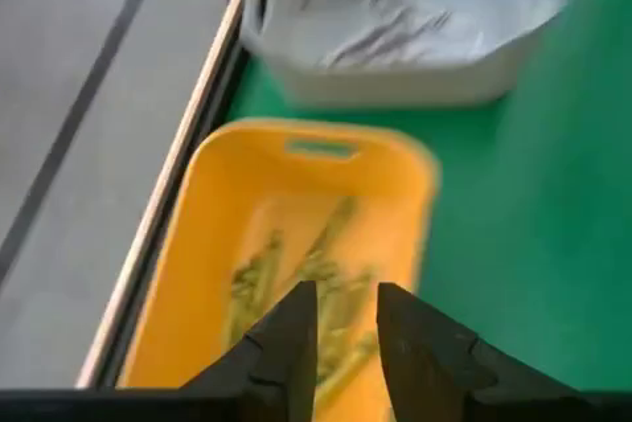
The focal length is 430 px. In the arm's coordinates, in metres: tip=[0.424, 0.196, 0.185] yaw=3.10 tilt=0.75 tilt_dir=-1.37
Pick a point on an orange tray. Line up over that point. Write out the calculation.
Orange tray: pixel (274, 168)
Where the gripper would land: (389, 355)
Offset right in the picture ~ -0.068 m
Offset up in the picture ~ 0.123 m
Picture right, in the arm's axes = (cos(yaw), sin(yaw)) = (cos(3.10), sin(3.10)) = (-0.999, 0.042)
Picture up, in the arm's axes = (-sin(yaw), cos(yaw)) = (-0.042, -0.999)
Move = offset right * picture right + offset up * picture up = -0.068 * (-0.999, 0.042) + 0.123 * (-0.042, -0.999) = (0.063, -0.126) m
Target = tip + move = (0.424, 0.196) + (0.063, -0.126) = (0.487, 0.070) m
Distance to move = sqrt(0.063**2 + (-0.126)**2) = 0.141 m
Lined up to begin with (within 0.02 m)? 0.141 >= 0.02, so no
